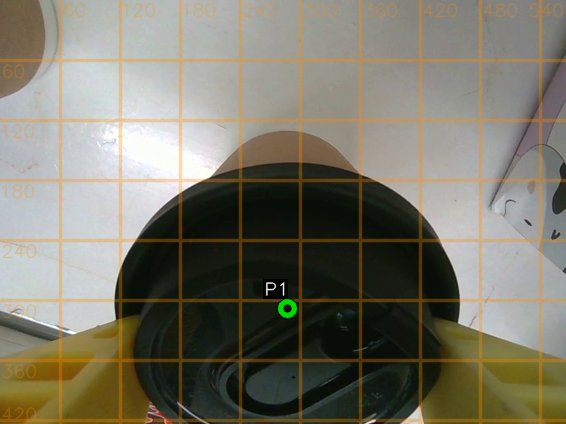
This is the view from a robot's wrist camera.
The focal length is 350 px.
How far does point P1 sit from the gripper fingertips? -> 27 mm
